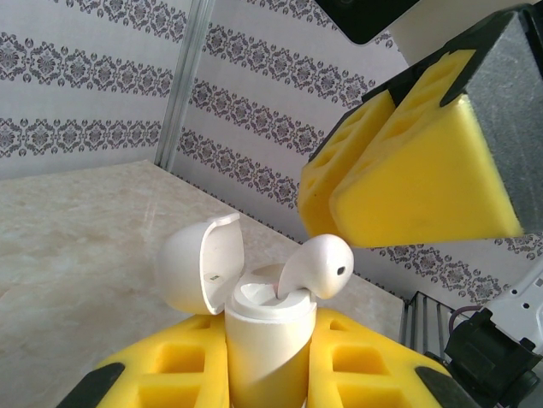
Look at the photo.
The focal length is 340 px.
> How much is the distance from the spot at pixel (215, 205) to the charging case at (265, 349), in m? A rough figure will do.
0.72 meters.
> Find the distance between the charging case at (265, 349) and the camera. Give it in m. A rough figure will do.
0.07 meters.
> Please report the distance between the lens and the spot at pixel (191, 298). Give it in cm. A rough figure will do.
7 centimeters.
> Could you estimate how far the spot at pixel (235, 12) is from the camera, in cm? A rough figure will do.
78 centimeters.
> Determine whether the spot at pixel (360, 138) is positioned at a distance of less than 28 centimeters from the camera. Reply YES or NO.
YES.
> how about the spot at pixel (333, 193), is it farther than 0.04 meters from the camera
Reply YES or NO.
YES.
